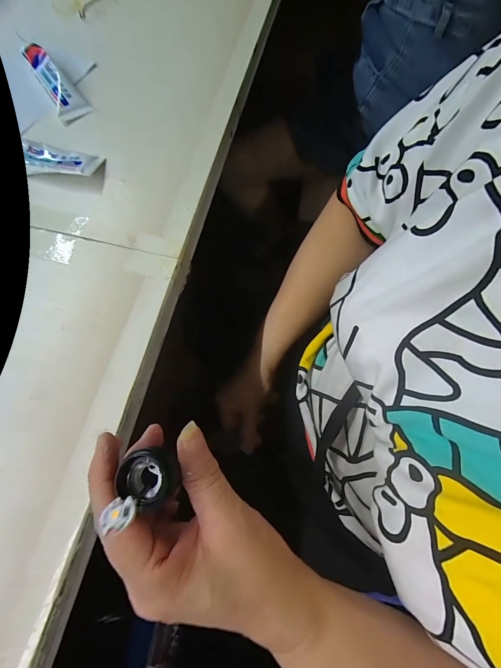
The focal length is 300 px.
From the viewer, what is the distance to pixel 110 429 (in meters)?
0.238

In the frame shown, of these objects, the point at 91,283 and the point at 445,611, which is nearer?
the point at 445,611

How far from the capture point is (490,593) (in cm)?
13.6

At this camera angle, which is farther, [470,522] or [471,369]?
[471,369]

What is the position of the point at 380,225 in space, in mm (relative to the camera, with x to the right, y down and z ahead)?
(125, -104, 291)

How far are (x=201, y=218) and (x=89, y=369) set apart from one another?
0.184 m

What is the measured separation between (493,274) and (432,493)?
0.121 metres

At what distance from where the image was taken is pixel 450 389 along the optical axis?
0.176 metres

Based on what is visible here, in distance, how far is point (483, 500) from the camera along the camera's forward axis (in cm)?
14.8

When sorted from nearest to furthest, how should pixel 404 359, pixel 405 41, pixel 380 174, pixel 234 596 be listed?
pixel 234 596
pixel 404 359
pixel 380 174
pixel 405 41

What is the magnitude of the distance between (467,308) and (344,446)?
15.2 cm

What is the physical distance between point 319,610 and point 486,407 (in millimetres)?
137

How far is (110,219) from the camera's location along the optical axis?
0.972ft

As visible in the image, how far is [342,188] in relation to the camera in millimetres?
316

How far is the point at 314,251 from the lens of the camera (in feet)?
1.165

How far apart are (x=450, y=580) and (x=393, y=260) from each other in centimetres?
17.9

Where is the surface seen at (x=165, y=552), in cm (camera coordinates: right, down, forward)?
(-4.0, 10.2, 14.1)

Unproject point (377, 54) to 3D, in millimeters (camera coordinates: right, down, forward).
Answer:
(229, -505, 545)

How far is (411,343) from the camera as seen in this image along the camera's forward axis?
189 millimetres

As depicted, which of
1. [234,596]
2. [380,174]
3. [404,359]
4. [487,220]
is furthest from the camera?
[380,174]

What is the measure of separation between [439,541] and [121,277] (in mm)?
300

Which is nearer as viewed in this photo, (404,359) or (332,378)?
(404,359)

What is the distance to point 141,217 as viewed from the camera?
30.0 centimetres
